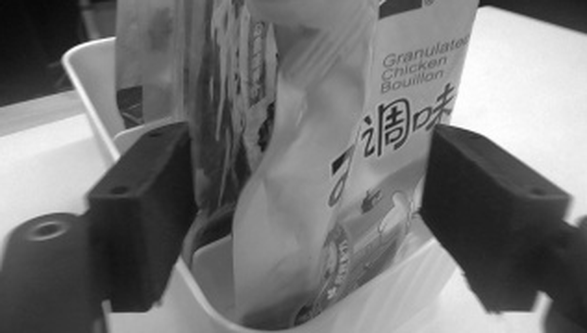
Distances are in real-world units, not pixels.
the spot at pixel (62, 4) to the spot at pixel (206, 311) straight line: 1.789 metres
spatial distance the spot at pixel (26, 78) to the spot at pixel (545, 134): 1.752 metres
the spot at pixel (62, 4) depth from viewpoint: 1.528 metres
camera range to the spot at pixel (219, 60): 0.130 metres
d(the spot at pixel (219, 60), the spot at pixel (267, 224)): 0.063 metres
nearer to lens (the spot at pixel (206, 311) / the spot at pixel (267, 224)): the spot at pixel (267, 224)
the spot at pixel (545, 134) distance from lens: 0.368 metres
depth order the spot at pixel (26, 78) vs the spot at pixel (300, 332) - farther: the spot at pixel (26, 78)
